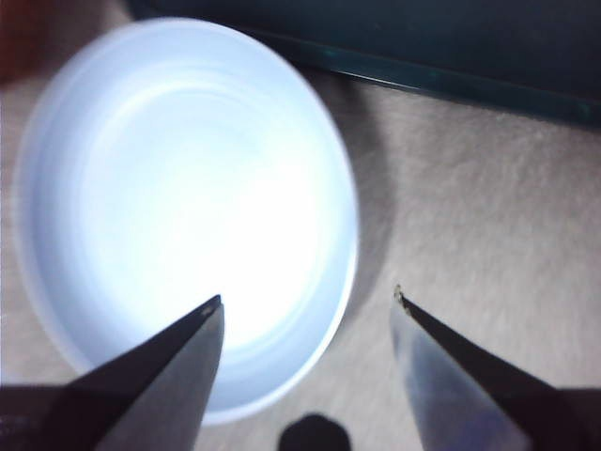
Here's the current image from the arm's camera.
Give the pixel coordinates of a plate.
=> (x=114, y=141)
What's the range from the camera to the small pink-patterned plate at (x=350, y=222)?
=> This photo doesn't show any small pink-patterned plate.
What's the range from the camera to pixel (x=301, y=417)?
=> Depth: 0.227 m.
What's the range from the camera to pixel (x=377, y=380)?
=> That's 0.211 m.
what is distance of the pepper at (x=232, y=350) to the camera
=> I don't see any pepper in this image.
